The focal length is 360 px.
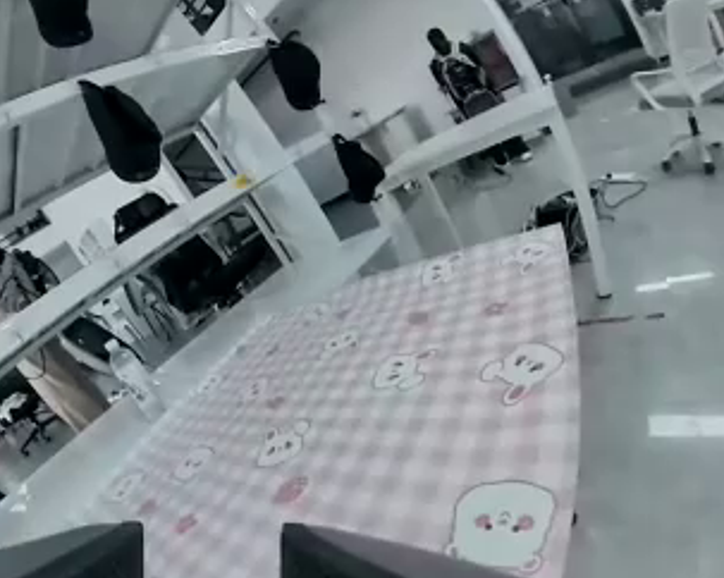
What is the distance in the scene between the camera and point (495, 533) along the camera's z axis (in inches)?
9.37

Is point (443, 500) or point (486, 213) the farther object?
point (486, 213)

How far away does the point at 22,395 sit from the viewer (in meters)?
2.295

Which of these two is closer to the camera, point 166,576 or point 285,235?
point 166,576

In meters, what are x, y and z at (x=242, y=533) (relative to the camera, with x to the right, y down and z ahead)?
(-0.109, 0.260, 0.315)

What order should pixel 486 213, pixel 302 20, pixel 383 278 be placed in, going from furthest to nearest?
pixel 302 20 → pixel 486 213 → pixel 383 278

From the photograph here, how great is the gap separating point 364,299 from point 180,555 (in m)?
0.570

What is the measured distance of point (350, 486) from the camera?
335mm

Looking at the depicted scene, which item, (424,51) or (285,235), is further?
(424,51)

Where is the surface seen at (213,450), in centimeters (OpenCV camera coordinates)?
(-21.6, 25.0, 48.8)

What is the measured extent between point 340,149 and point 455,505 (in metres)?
1.239

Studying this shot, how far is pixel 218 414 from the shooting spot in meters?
0.590

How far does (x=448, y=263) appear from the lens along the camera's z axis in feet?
2.311

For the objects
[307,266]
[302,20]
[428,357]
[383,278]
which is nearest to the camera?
[428,357]

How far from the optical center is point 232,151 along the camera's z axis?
5.382 ft

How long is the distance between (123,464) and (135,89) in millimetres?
1002

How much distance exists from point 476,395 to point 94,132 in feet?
3.980

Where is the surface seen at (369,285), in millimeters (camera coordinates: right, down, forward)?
(15, -8, 795)

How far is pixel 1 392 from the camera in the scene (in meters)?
2.218

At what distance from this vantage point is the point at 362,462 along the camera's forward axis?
36.4 centimetres

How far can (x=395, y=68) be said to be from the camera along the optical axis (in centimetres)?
441.6

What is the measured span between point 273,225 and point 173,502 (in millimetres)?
1519

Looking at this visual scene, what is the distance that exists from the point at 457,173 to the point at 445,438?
4124 millimetres
